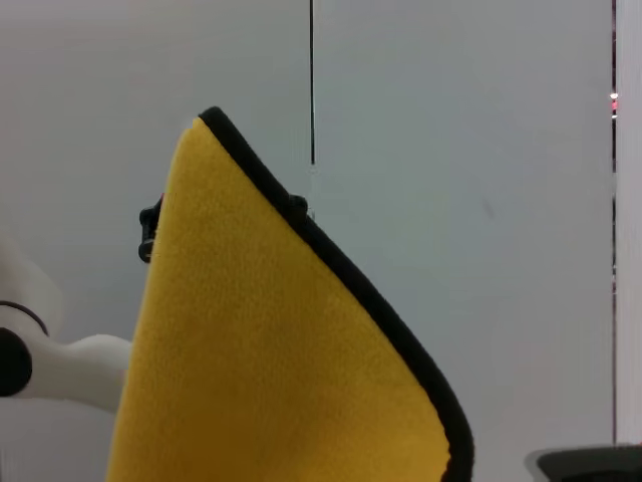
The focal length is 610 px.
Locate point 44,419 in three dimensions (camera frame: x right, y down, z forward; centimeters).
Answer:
(-37.0, 23.1, 80.3)

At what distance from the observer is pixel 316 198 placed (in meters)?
0.813

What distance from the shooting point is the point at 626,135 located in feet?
2.692

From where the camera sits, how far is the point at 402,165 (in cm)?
81.9

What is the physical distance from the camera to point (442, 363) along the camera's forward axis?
841 mm

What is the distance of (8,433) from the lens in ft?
2.624

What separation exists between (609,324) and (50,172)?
0.777 metres

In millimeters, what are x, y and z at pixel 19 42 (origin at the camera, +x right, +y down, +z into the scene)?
(-389, -252, 773)

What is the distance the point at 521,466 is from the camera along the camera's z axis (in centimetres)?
85.8

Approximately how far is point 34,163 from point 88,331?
0.746ft

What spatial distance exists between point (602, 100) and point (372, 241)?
364 mm

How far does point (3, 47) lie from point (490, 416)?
0.803 m

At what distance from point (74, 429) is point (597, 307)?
725mm

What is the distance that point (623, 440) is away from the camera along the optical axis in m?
0.852

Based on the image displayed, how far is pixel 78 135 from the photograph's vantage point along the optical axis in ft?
2.577

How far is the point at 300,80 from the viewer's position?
801 mm

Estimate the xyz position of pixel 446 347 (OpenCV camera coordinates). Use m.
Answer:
(0.164, 0.145, 0.840)

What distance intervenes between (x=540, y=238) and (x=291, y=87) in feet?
1.296
